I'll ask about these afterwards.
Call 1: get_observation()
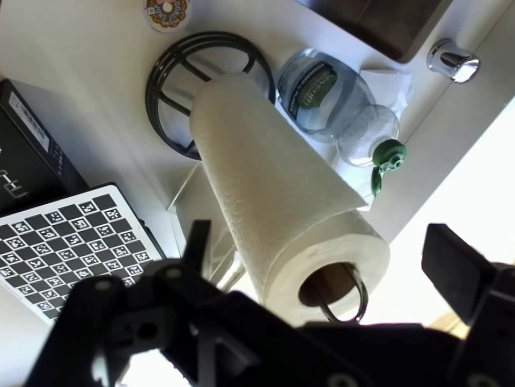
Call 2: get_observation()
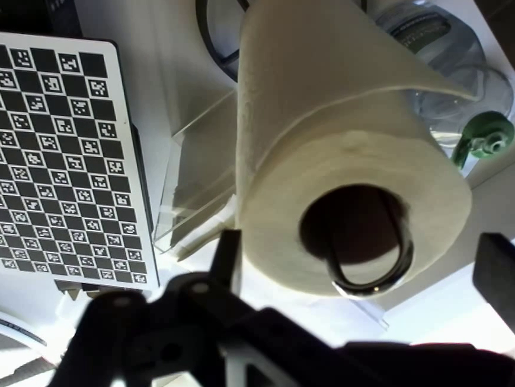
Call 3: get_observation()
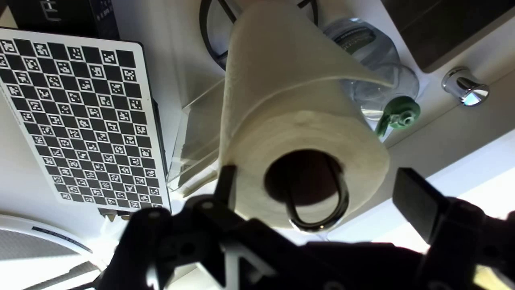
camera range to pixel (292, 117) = 137 millimeters
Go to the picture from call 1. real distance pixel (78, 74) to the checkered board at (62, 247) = 199 millimeters
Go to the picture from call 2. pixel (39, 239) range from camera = 494 millimeters
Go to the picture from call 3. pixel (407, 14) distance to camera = 441 millimeters
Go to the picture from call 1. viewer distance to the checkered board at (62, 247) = 457 millimeters
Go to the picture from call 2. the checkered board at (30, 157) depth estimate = 423 millimeters
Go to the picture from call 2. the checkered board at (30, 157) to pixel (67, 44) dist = 130 millimeters
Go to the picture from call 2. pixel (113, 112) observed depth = 381 millimeters
